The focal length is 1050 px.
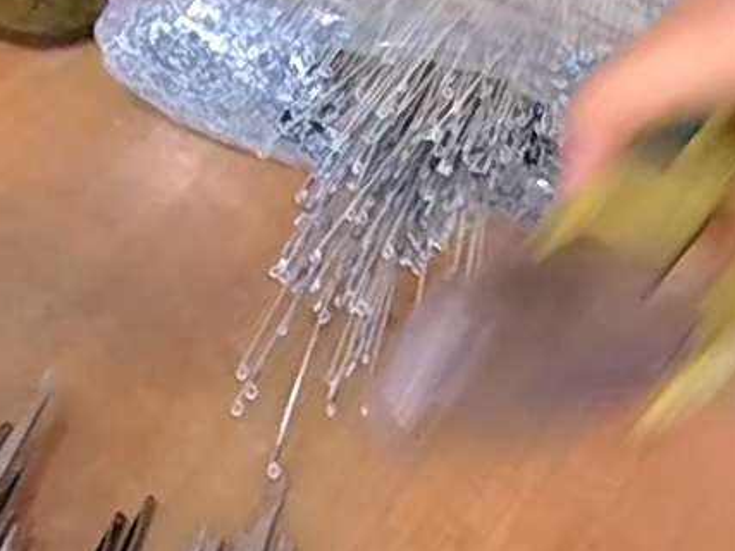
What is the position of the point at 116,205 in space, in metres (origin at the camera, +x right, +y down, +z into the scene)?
(-0.088, -0.025, 0.362)

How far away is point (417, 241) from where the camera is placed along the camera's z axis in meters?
0.291

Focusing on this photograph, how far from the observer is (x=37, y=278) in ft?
1.109

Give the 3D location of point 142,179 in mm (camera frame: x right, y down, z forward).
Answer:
(-81, -34, 371)

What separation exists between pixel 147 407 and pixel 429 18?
14.7 centimetres

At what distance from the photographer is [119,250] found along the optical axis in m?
0.351

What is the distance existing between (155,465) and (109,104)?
0.155 metres

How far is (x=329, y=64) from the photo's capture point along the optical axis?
325mm

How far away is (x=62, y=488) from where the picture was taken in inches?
11.54

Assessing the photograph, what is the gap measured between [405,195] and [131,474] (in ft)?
0.365

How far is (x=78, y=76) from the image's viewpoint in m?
0.398

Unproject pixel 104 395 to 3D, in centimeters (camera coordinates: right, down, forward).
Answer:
(-8.0, 3.6, 31.4)

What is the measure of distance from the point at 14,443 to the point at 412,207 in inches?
5.00

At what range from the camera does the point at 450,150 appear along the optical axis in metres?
0.295

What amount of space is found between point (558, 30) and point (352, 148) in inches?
3.17

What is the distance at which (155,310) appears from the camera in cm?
33.6

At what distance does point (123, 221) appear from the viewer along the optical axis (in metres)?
0.358

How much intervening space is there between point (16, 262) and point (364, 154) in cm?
12.8
